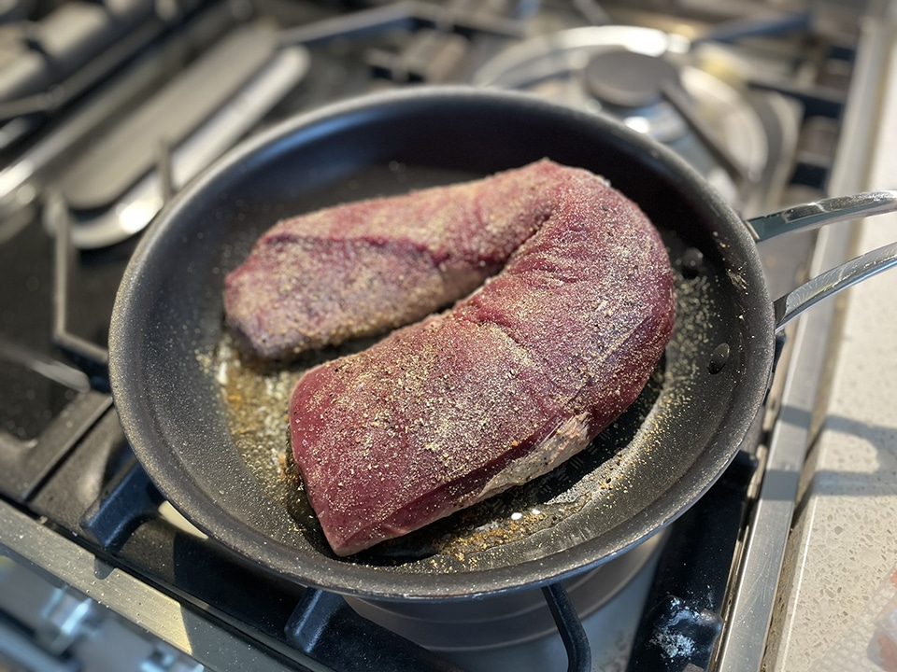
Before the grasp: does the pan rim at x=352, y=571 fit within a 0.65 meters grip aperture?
Yes.

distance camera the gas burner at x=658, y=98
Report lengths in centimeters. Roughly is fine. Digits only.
60

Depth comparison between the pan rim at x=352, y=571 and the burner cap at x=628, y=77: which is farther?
burner cap

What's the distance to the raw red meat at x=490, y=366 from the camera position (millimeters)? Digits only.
426

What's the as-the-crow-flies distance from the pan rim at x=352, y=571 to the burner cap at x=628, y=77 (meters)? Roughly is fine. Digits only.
0.37

